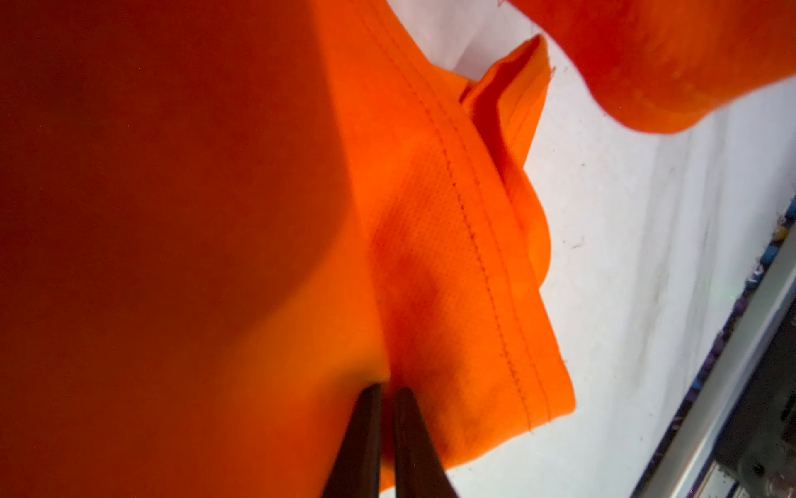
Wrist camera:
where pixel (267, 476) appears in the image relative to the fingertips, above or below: below
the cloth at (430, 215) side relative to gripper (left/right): right
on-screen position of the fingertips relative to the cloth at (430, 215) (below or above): below
